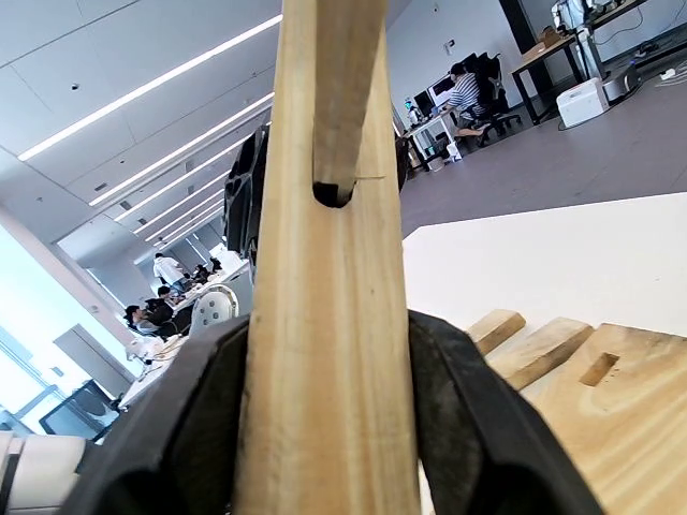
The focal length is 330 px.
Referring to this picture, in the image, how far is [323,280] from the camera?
0.260 feet

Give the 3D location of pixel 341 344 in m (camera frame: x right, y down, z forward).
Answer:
(0.001, 0.014, 0.075)

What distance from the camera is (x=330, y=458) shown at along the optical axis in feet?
0.228

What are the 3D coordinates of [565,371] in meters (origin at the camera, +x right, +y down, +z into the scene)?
(0.194, 0.074, 0.279)

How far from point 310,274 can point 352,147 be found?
0.102 ft

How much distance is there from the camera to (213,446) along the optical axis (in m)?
0.065

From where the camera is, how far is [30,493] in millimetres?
263

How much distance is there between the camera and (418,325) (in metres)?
0.078

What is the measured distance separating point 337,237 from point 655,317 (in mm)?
363

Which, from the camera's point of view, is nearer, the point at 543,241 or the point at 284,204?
the point at 284,204

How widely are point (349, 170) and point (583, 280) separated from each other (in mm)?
431

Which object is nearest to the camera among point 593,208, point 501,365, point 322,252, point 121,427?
point 121,427

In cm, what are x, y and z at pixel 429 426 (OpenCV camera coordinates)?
(1.9, 3.0, 6.9)

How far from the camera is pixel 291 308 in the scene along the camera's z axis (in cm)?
7.7

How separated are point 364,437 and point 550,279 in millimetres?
457

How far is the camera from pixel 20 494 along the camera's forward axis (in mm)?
260

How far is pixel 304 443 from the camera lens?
7.0cm

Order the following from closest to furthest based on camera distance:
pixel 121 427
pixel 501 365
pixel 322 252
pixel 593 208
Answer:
pixel 121 427
pixel 322 252
pixel 501 365
pixel 593 208

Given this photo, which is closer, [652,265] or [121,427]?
[121,427]

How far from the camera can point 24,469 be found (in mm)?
270

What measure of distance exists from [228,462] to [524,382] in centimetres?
31.7

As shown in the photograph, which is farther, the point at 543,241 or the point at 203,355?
the point at 543,241
